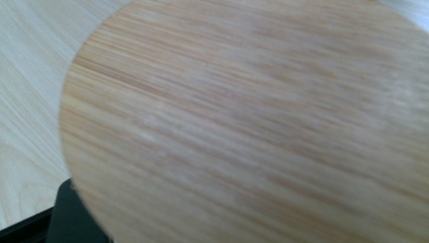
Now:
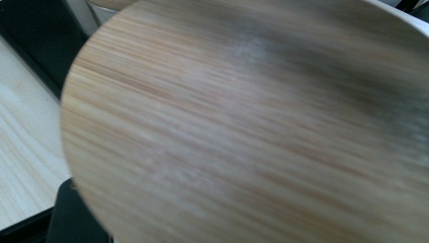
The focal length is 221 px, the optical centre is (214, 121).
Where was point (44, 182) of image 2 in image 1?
[113, 0]
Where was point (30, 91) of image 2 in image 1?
out of view
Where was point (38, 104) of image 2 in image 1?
out of view
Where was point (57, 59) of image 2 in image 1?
out of view
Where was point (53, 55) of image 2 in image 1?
out of view
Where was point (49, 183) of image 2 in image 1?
[116, 0]
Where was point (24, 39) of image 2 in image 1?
out of view
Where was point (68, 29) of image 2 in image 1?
out of view
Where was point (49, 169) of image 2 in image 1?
out of view
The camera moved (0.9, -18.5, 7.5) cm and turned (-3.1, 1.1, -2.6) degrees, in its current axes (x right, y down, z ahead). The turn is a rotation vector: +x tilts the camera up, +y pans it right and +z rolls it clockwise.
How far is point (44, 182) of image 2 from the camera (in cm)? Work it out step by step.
Match in image 1: (113, 0)
Lens distortion: small
With the camera's turn undone = (113, 0) rotated by (3.1, -1.1, 2.6) degrees = (111, -22)
Shift in y = -22 - 182 = -204 px
Pixels from centre = -22 - 121 = -143 px
Depth = (focal length * move down - pixels from centre * move ahead) / shift = (221 * (-18.5) - (-143) * 7.5) / (-204) = (-4088.5 - (-1072.5)) / (-204) = -3016 / (-204) = 14.8 cm
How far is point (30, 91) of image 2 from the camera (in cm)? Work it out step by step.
Match in image 1: out of view, so can't triangulate
Estimated depth ≈ 18.0 cm
